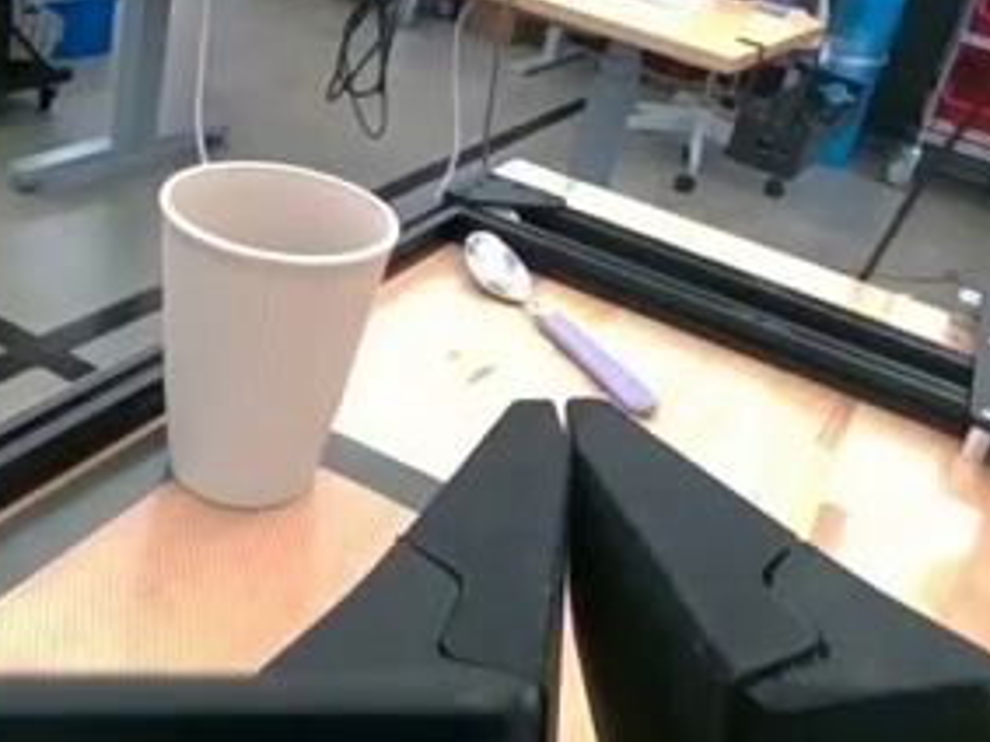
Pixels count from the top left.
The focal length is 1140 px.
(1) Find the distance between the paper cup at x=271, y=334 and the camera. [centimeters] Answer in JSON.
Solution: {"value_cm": 37.8}
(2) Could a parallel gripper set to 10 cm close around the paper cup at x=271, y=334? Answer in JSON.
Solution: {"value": true}
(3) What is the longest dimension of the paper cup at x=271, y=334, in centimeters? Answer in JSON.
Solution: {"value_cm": 12.3}
